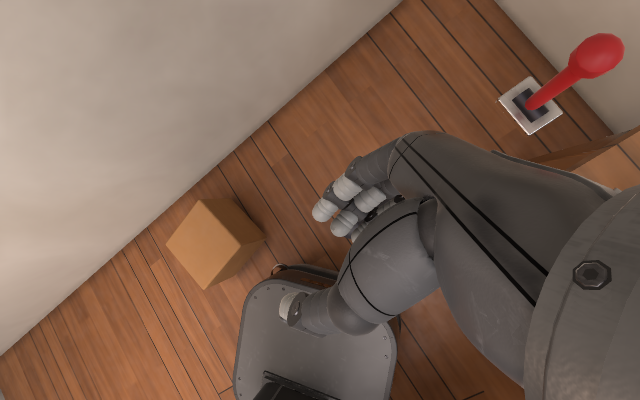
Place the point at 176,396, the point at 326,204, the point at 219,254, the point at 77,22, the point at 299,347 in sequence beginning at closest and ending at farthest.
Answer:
1. the point at 326,204
2. the point at 77,22
3. the point at 299,347
4. the point at 219,254
5. the point at 176,396

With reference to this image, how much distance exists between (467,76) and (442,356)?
86.4 centimetres

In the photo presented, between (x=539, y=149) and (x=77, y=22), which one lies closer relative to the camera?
(x=77, y=22)

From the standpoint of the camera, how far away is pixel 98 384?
1401 millimetres

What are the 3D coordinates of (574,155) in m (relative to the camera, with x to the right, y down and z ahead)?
(0.429, -0.075, 0.499)

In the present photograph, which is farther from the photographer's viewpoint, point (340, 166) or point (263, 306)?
point (340, 166)

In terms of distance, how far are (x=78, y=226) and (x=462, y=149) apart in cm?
122.7

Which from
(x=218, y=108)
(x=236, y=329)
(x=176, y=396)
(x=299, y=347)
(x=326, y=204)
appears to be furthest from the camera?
(x=176, y=396)

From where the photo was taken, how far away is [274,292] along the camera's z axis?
0.828 m

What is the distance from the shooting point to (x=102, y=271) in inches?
54.10

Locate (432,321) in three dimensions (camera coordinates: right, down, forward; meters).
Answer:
(0.356, 0.384, 0.936)

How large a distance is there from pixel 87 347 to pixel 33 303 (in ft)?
1.037

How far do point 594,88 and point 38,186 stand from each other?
4.586 ft

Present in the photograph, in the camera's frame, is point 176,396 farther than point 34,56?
Yes

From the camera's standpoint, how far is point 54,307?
4.833 feet

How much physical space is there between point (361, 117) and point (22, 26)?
2.619 ft

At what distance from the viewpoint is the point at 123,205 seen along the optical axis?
102.5 cm

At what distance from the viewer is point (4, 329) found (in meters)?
1.350

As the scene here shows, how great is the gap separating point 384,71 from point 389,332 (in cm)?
78.0

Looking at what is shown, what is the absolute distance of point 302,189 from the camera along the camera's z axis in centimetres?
105.9

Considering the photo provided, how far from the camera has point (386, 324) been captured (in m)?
0.736

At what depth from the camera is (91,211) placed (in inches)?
37.21

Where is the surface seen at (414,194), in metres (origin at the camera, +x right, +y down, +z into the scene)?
(0.028, -0.002, 0.089)
